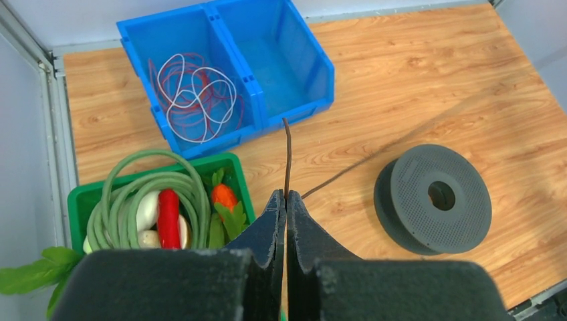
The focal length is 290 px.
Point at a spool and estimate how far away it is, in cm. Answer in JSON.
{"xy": [415, 180], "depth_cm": 51.0}
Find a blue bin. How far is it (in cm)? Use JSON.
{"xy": [293, 111], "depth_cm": 52.5}
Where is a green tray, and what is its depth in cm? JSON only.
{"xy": [236, 164], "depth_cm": 46.4}
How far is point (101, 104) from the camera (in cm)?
52.2
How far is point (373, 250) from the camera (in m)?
0.52
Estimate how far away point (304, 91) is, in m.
0.60
